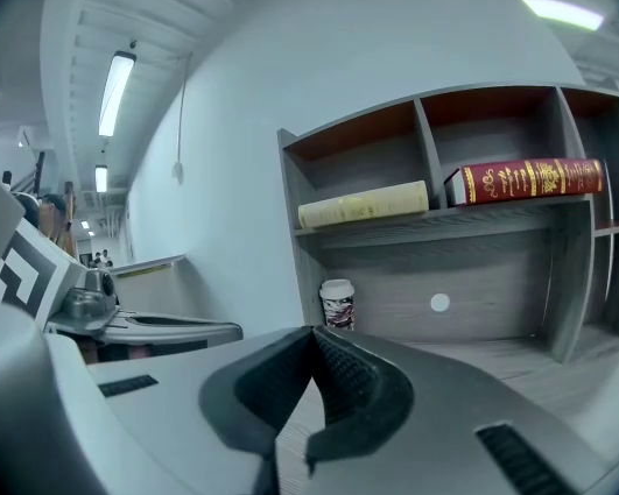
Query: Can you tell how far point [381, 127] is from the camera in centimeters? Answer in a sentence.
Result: The estimated depth of point [381, 127] from the camera is 32 centimeters.
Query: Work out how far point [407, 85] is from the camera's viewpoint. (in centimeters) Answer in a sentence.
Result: From the viewpoint of this photo, point [407, 85] is 31 centimeters away.
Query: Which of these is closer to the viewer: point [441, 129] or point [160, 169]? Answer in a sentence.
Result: Depth-wise, of point [441, 129] and point [160, 169], the nearer is point [441, 129].
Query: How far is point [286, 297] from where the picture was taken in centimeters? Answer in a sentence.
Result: Seen from the camera, point [286, 297] lies at a depth of 64 centimeters.
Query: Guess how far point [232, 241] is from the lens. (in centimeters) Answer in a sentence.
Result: In this image, the depth of point [232, 241] is roughly 75 centimeters.
